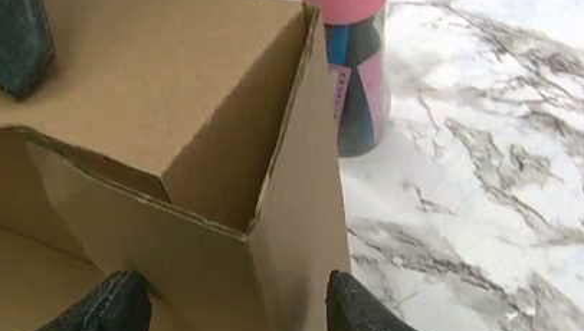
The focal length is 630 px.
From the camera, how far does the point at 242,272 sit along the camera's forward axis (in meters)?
0.12

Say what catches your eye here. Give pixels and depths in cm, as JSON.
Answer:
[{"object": "pink bottle", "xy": [344, 15], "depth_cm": 30.3}]

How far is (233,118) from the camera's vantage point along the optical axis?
0.12 meters

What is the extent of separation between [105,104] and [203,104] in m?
0.02

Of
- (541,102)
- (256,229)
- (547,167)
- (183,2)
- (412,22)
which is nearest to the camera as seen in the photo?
(256,229)

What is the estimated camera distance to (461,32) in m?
0.45

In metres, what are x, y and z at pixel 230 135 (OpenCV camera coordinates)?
(-0.012, -0.006, 0.122)

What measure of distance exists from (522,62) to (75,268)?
307 mm

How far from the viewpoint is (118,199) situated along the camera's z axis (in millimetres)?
118

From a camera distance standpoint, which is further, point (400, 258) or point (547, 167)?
point (547, 167)

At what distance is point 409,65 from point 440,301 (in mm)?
184

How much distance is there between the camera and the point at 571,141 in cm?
36.7

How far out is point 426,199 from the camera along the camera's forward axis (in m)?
0.35

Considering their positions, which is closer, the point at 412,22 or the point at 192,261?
the point at 192,261

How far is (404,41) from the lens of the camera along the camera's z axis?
44.9 centimetres

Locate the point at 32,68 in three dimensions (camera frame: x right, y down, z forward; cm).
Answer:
(-5.2, -1.9, 12.4)

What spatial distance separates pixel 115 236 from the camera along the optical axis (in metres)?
0.13
